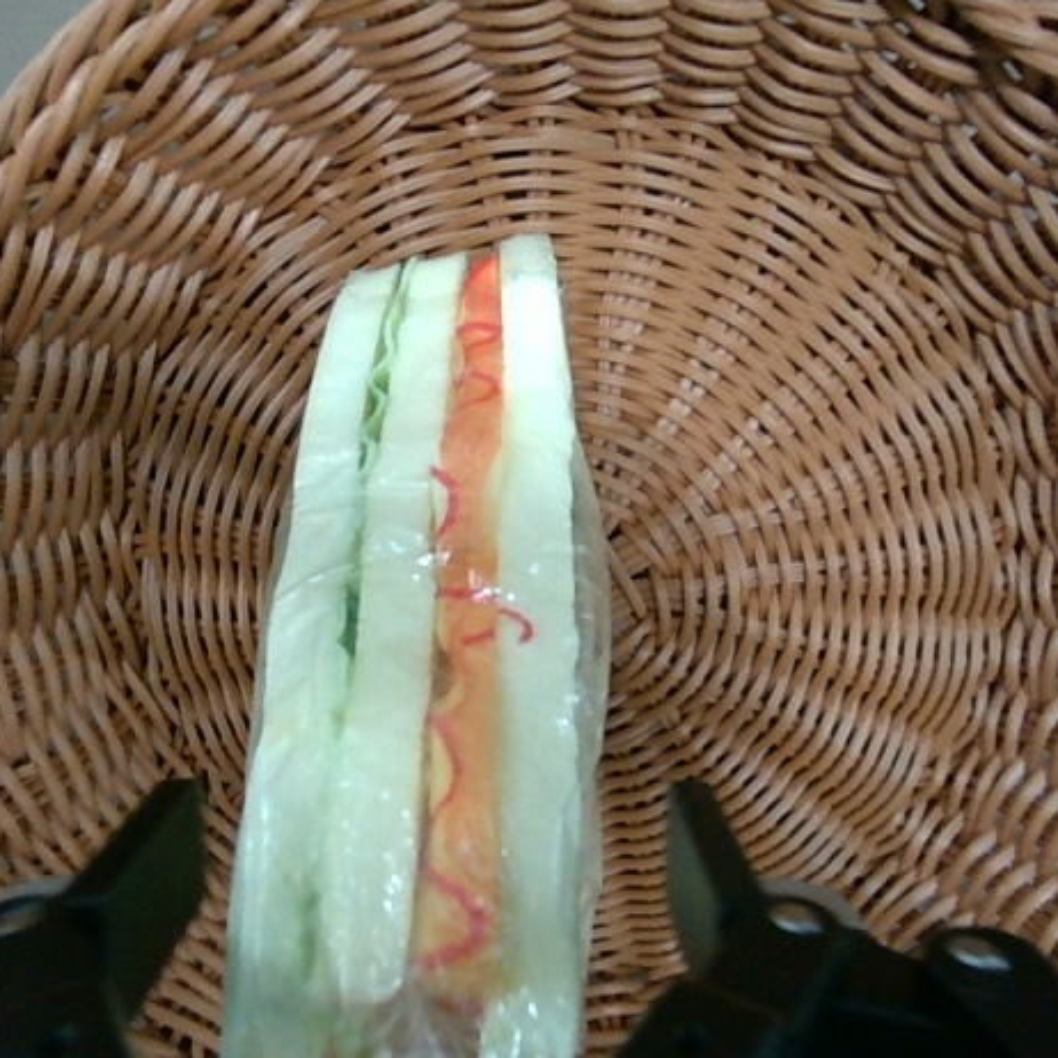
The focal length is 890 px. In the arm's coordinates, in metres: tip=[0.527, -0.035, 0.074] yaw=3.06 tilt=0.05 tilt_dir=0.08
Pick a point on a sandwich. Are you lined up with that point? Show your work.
Sandwich: at (433, 717)
Spot straight below the gripper: (441, 804)
Offset right in the picture ≈ 0.004 m
Offset up in the picture ≈ 0.029 m
Picture right, in the arm's axes = (cos(yaw), sin(yaw)) = (cos(3.06), sin(3.06)) = (-0.997, 0.082)
Picture up, in the arm's axes = (-sin(yaw), cos(yaw)) = (-0.082, -0.997)
Move = offset right · picture right + offset up · picture up = 0.004 · (-0.997, 0.082) + 0.029 · (-0.082, -0.997) = (-0.006, -0.029) m
Target = tip + move = (0.527, -0.035) + (-0.006, -0.029) = (0.521, -0.064) m
Length of the move = √((-0.006)² + (-0.029)²) = 0.030 m
Lined up (within 0.02 m)? 0.030 ≥ 0.02, so no
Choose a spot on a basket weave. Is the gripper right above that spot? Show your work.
Basket weave: at (871, 484)
Spot straight below the gripper: (441, 804)
Offset right in the picture ≈ 0.095 m
Offset up in the picture ≈ 0.051 m
Picture right, in the arm's axes = (cos(yaw), sin(yaw)) = (cos(3.06), sin(3.06)) = (-0.997, 0.082)
Picture up, in the arm's axes = (-sin(yaw), cos(yaw)) = (-0.082, -0.997)
Move = offset right · picture right + offset up · picture up = 0.095 · (-0.997, 0.082) + 0.051 · (-0.082, -0.997) = (-0.099, -0.043) m
Target = tip + move = (0.527, -0.035) + (-0.099, -0.043) = (0.428, -0.078) m
Length of the move = √((-0.099)² + (-0.043)²) = 0.108 m
Lined up (within 0.02 m)? 0.108 ≥ 0.02, so no
